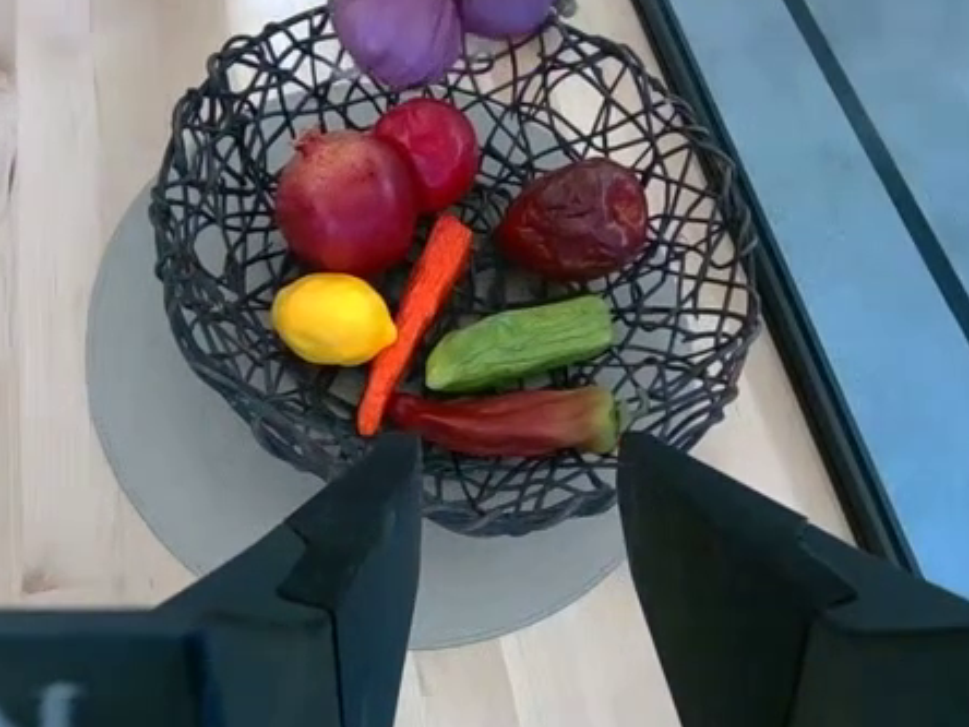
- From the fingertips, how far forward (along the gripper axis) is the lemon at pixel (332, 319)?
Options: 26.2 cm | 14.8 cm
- 26.2 cm
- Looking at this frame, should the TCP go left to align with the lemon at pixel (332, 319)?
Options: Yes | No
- Yes
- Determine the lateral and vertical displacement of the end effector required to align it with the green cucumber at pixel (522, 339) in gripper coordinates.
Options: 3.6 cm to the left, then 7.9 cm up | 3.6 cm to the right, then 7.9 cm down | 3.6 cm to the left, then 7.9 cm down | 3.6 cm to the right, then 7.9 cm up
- 3.6 cm to the right, then 7.9 cm down
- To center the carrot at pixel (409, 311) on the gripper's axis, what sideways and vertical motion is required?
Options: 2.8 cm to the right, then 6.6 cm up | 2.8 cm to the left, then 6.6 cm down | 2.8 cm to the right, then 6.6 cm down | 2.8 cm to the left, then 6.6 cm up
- 2.8 cm to the left, then 6.6 cm down
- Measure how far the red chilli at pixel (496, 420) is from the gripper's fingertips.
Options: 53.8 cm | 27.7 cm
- 27.7 cm
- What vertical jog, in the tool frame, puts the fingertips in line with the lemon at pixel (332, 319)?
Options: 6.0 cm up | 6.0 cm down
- 6.0 cm down
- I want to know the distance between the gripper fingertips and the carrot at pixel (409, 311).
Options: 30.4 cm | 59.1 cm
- 30.4 cm
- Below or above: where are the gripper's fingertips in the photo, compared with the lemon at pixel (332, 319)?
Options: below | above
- below
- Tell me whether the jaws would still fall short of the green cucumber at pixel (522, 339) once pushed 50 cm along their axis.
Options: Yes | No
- No
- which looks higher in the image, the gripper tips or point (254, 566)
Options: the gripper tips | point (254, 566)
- the gripper tips
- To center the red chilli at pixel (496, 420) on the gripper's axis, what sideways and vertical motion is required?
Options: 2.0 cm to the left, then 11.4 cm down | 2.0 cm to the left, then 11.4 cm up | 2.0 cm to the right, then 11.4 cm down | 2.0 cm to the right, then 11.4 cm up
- 2.0 cm to the right, then 11.4 cm down
